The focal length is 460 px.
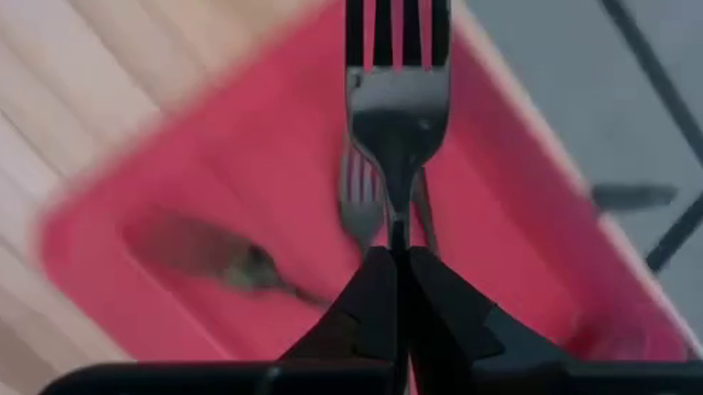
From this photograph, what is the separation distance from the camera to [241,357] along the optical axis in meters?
0.244

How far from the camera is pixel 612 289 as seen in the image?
247 mm

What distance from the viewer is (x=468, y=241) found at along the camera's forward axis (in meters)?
0.278

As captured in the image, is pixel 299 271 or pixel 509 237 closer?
pixel 299 271

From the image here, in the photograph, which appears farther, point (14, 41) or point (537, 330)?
point (537, 330)

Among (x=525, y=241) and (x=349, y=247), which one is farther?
(x=525, y=241)

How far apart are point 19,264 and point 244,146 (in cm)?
11.8

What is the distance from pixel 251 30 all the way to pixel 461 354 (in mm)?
227

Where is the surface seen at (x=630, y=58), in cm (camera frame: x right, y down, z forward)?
(72.9, -36.4, 117.3)

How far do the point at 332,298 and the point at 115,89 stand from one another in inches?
6.13

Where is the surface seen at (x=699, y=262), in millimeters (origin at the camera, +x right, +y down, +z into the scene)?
(959, 180, 1242)

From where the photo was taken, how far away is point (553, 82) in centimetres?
110.4

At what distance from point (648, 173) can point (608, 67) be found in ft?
0.978

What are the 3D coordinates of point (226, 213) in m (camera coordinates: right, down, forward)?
(-0.066, 0.008, 0.243)

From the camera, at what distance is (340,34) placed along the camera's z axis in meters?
0.261

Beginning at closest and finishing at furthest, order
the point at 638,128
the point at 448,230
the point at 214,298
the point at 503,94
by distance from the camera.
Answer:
1. the point at 503,94
2. the point at 214,298
3. the point at 448,230
4. the point at 638,128

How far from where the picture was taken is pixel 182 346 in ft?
0.775

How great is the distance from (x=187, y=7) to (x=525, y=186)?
0.204 meters

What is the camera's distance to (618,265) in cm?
23.1

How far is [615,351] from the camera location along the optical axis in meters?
0.263

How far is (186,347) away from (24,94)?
5.74 inches

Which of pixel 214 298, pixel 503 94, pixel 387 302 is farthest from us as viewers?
pixel 214 298

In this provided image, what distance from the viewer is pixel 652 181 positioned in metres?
1.187
